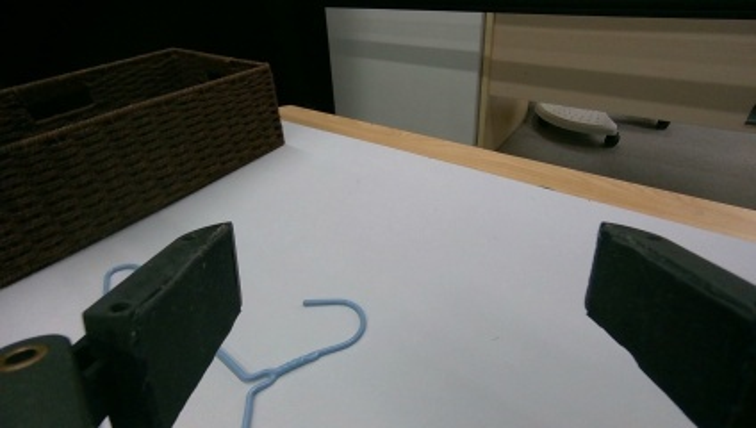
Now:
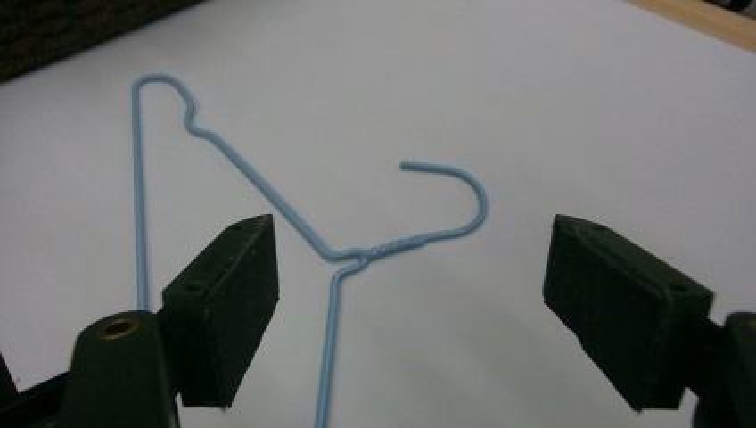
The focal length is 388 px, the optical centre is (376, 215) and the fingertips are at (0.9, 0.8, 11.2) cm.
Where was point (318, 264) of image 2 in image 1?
[237, 386]
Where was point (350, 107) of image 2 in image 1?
[269, 267]
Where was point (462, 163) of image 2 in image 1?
[348, 294]
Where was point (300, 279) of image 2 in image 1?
[221, 401]
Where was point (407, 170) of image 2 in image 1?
[308, 306]
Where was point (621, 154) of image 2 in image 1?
[464, 269]
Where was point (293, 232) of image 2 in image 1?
[220, 365]
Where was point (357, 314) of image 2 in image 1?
[265, 419]
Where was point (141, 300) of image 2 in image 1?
out of view
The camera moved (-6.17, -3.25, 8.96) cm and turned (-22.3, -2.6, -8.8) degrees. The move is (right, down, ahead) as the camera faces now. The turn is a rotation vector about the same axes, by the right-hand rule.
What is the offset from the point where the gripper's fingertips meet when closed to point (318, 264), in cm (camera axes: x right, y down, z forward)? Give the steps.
In image 1: (237, 386)
Lens distortion: small
With the camera's turn undone = (237, 386) rotated by (22.3, 2.6, 8.8) degrees = (255, 205)
Shift in x = 255 − 318 = -63 px
Pixels from centre = 255 − 376 = -121 px
Depth = (focal length × move right − pixels from centre × move ahead) ÷ shift = (388 × (-6.17) − (-121) × 8.96) ÷ (-63) = (-2393.96 − (-1084.16)) ÷ (-63) = -1309.8 ÷ (-63) = 20.8 cm
Right of the camera = (x − centre x) × depth ÷ focal length = (318 − 376) × 20.8 ÷ 388 = -3.1 cm
Down from the camera = (y − centre y) × depth ÷ focal length = (264 − 215) × 20.8 ÷ 388 = 2.6 cm
Offset = (right, down, depth) − fingertips = (-3.1, 2.6, 20.8) − (0.9, 0.8, 11.2) = (-4.0, 1.8, 9.6) cm
Would the fingertips close on that exact spot? no
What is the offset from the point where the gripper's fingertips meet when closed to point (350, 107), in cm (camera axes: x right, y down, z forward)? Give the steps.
In image 1: (269, 267)
Lens distortion: small
With the camera's turn undone = (269, 267) rotated by (22.3, 2.6, 8.8) degrees = (290, 98)
Shift in x = 290 − 350 = -60 px
Pixels from centre = 290 − 376 = -86 px
Depth = (focal length × move right − pixels from centre × move ahead) ÷ shift = (388 × (-6.17) − (-86) × 8.96) ÷ (-60) = (-2393.96 − (-770.56)) ÷ (-60) = -1623.4 ÷ (-60) = 27.1 cm
Right of the camera = (x − centre x) × depth ÷ focal length = (350 − 376) × 27.1 ÷ 388 = -1.8 cm
Down from the camera = (y − centre y) × depth ÷ focal length = (107 − 215) × 27.1 ÷ 388 = -7.5 cm
Offset = (right, down, depth) − fingertips = (-1.8, -7.5, 27.1) − (0.9, 0.8, 11.2) = (-2.7, -8.3, 15.9) cm
Would the fingertips close on that exact spot? no
